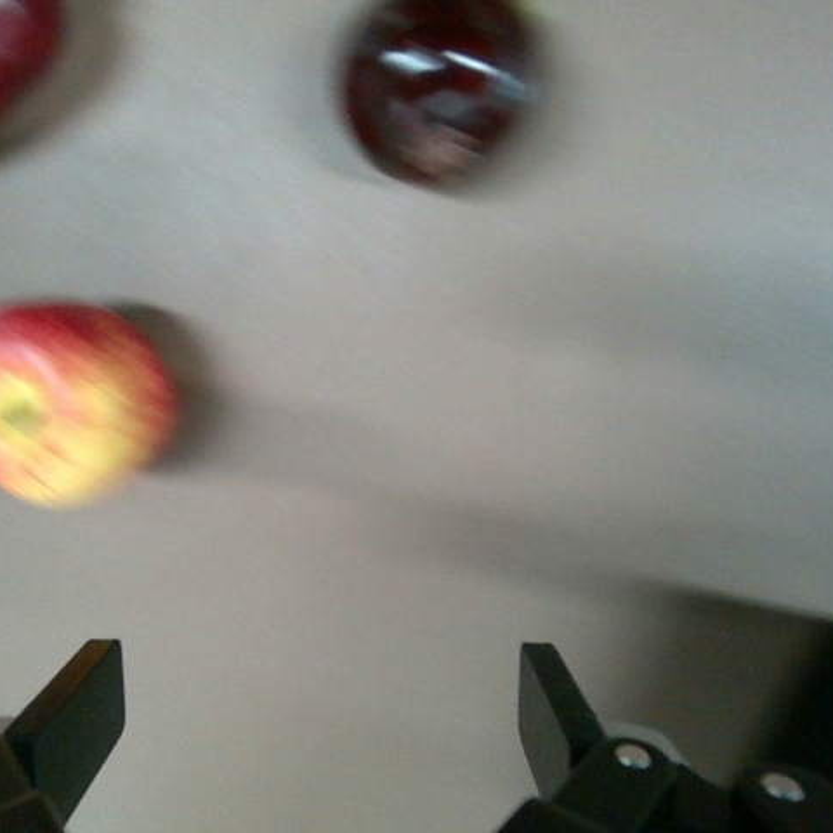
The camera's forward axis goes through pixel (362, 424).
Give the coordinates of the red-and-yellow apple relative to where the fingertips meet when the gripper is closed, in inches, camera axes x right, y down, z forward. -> (-3.7, -2.7, 2.4)
